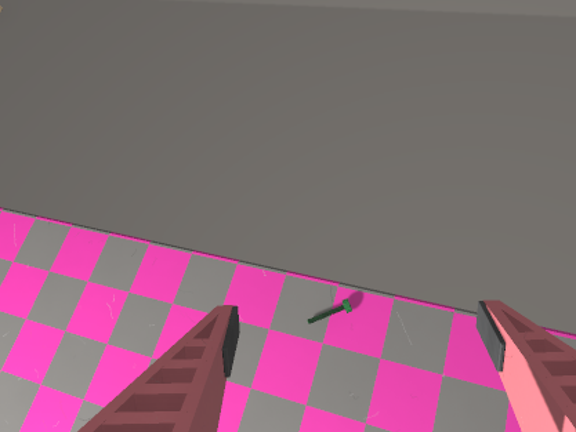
[INFO] the bolt located at x=337, y=309 range from camera: 0.38 meters
[INFO] depth of the point at x=381, y=238: 1.34 meters
[INFO] the bolt located at x=337, y=309 distance from the point at x=194, y=239: 1.15 meters
